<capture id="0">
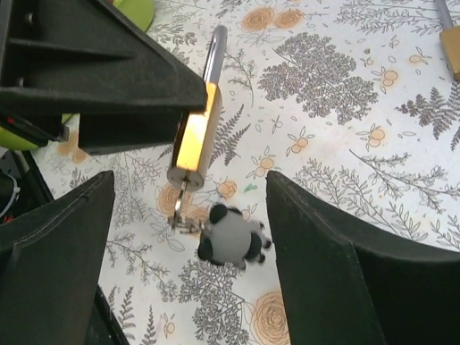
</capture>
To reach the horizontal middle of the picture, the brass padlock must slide left.
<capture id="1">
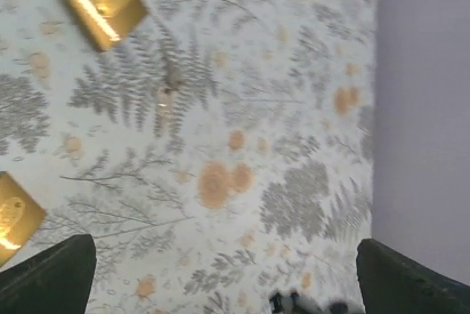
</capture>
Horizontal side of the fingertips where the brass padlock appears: left
